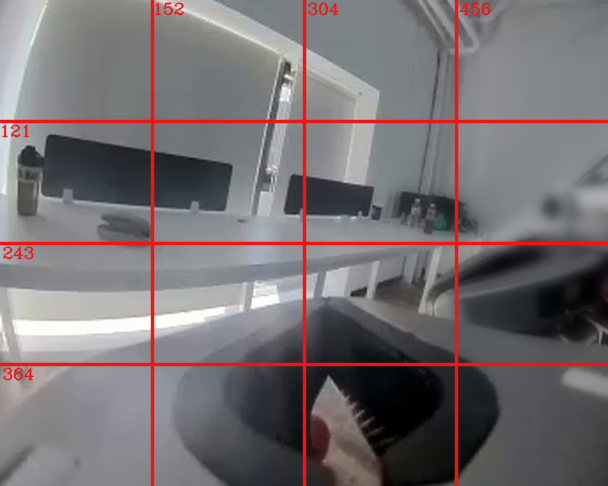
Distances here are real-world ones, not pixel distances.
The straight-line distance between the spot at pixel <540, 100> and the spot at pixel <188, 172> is 3.52 meters.
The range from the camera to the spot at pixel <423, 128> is 2.53 meters.
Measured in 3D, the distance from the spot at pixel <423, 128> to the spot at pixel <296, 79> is 1.67 meters.
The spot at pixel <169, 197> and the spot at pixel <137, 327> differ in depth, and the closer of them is the spot at pixel <169, 197>.
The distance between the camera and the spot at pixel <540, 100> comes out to 2.05 meters.
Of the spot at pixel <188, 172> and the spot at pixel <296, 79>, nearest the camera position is the spot at pixel <188, 172>.
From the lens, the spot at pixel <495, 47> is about 2.24 meters away.
